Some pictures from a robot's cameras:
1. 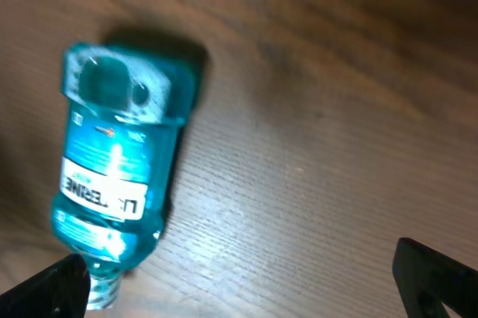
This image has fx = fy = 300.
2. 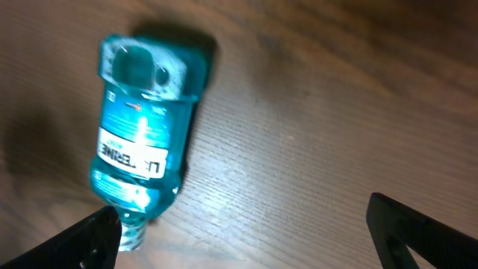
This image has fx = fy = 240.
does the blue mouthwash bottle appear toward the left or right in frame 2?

Left.

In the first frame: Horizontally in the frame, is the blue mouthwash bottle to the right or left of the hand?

Left.

